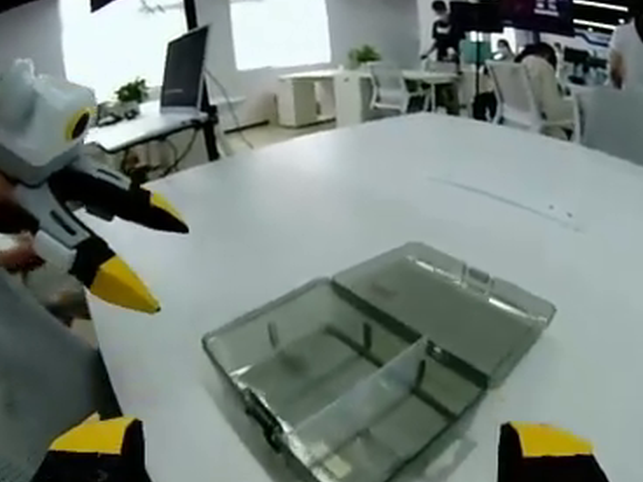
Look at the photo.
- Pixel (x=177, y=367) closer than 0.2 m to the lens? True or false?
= False.
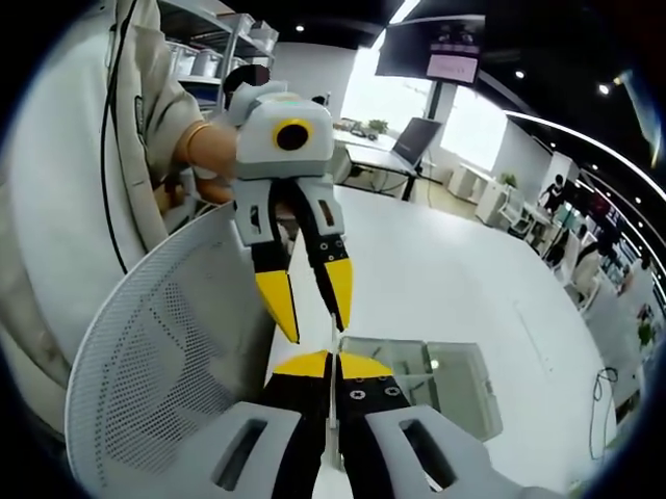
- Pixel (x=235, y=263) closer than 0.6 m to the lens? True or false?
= True.
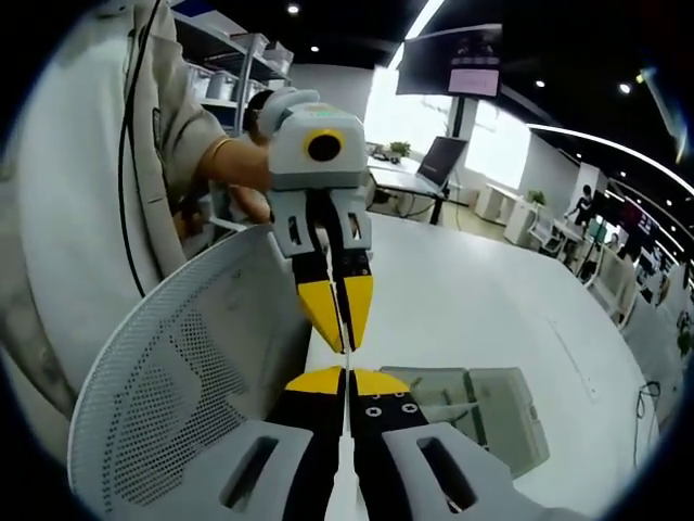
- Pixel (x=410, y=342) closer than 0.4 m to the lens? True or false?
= True.
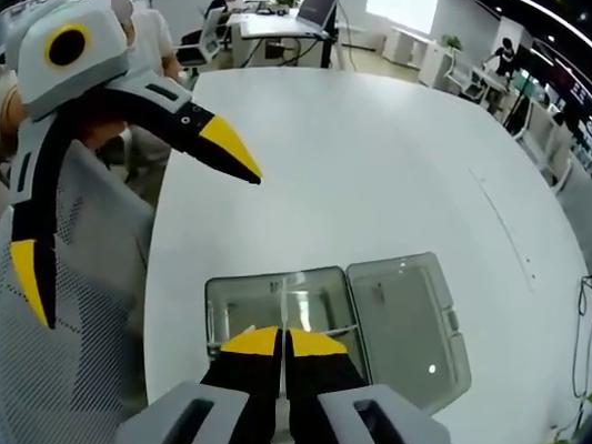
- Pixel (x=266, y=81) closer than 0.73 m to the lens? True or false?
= True.
